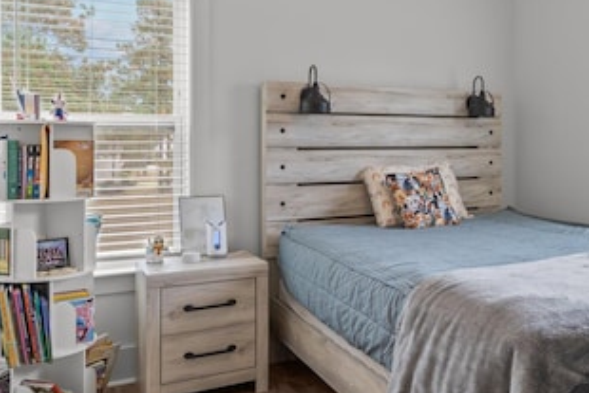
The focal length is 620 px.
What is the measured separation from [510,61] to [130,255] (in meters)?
2.76

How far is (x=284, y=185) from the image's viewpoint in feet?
11.4

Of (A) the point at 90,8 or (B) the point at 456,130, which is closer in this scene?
(A) the point at 90,8

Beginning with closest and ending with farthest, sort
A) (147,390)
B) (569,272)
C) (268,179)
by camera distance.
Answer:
(569,272)
(147,390)
(268,179)

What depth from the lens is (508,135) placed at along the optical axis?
13.7 feet

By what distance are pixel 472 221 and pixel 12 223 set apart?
229 cm

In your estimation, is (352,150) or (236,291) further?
(352,150)

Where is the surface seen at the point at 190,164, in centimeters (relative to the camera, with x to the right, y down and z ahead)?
(-53, -18, 339)

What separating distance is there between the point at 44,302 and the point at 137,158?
89cm

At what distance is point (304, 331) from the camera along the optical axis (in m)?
3.01

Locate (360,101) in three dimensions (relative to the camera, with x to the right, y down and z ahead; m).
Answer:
(0.39, -0.56, 3.59)

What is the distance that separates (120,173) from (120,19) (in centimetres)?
78

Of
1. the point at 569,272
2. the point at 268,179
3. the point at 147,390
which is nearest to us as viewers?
the point at 569,272

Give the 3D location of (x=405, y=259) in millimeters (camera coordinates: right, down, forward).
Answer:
(435, 241, 2387)

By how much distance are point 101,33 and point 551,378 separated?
2714 mm

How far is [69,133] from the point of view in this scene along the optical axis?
280cm

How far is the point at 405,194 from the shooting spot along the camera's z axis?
11.0 ft

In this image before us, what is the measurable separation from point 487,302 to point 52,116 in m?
2.06

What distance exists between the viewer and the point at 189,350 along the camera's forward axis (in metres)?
2.97

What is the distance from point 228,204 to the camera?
348 centimetres

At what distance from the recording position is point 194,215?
328 cm

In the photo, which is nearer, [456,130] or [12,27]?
[12,27]

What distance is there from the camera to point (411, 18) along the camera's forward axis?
3.84 m
